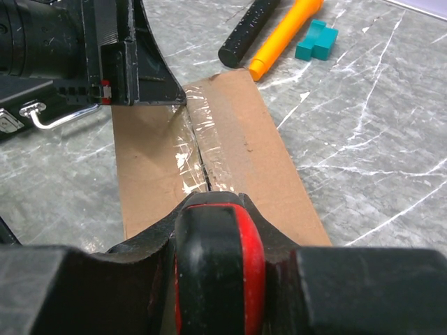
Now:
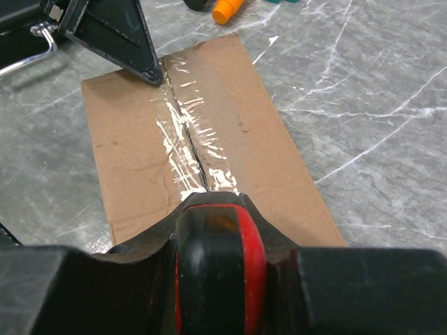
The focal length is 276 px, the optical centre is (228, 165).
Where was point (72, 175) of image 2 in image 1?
[108, 224]
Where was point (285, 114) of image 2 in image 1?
[317, 170]
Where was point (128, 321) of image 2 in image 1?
on the gripper
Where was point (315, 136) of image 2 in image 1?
[348, 194]
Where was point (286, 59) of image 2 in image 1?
[317, 115]
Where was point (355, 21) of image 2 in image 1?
[385, 78]
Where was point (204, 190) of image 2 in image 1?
hidden
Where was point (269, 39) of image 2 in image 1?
[301, 95]
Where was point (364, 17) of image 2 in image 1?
[394, 75]
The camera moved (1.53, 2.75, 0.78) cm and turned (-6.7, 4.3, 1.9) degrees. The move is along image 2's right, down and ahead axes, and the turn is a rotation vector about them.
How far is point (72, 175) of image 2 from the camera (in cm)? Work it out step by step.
Match in image 1: (108, 224)
Lens distortion: small
With the camera's turn undone = (108, 224) rotated by (6.7, -4.3, -1.9) degrees = (87, 197)
Parallax in y = 197 - 175 = 22 px
Pixels from centre = 197 - 165 = 32 px
Depth = (focal length * move down - pixels from centre * move ahead) / parallax = (276 * 2.75 - 32 * 0.78) / 22 = (759 - 24.96) / 22 = 734.04 / 22 = 33.4 cm
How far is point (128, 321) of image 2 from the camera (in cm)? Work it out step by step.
Match in image 1: it moves with the camera, so can't triangulate
Depth ~ 5.6 cm
